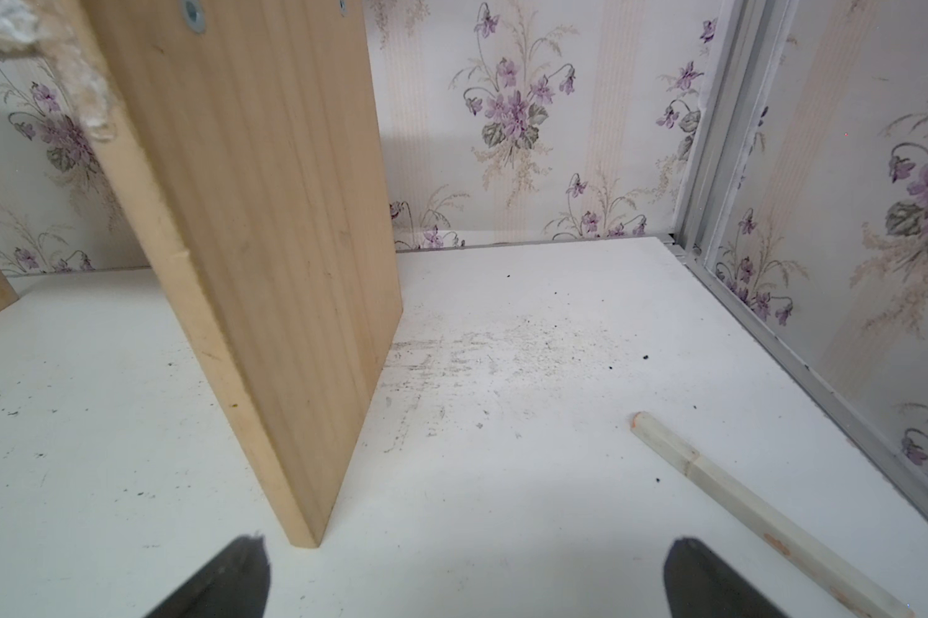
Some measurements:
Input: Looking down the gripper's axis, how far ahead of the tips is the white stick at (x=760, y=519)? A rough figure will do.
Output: About 8 cm.
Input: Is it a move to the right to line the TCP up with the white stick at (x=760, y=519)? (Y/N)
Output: Y.
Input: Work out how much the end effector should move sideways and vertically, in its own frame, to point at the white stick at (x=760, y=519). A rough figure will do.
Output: 15 cm right and 9 cm down.
